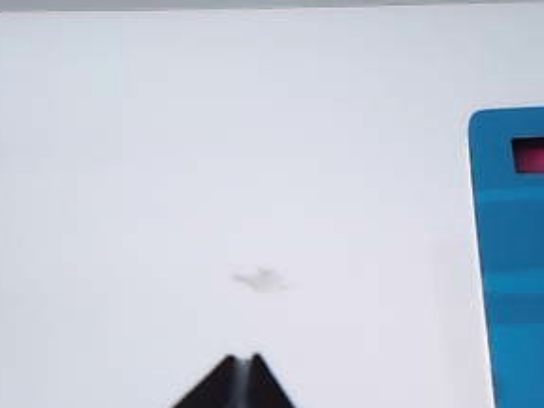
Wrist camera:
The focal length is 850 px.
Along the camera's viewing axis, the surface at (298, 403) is 270 mm out.
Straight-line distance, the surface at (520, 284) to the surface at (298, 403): 81 mm.
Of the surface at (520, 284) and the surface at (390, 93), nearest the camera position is the surface at (520, 284).
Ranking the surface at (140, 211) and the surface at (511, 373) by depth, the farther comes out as the surface at (140, 211).
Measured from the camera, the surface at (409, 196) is 360 mm away.
